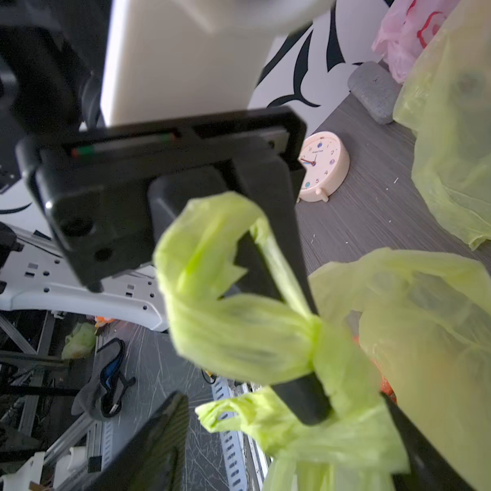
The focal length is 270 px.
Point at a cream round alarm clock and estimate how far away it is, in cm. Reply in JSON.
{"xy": [323, 154], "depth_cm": 51.5}
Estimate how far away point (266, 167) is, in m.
0.094
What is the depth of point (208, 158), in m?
0.090
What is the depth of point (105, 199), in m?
0.079
